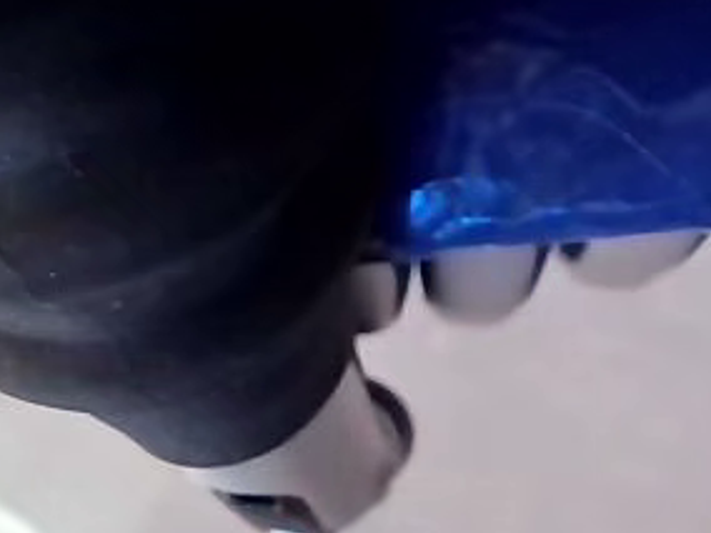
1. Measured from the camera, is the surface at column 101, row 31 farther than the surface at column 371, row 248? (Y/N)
N.
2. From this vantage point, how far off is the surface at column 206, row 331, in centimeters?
7.3
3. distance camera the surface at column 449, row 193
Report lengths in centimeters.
8.0
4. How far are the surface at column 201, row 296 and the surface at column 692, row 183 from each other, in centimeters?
4.9
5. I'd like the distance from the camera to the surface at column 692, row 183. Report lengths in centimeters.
7.4
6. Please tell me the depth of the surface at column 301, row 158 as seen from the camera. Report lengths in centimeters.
7.1
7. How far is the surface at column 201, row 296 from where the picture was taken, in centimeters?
7.0
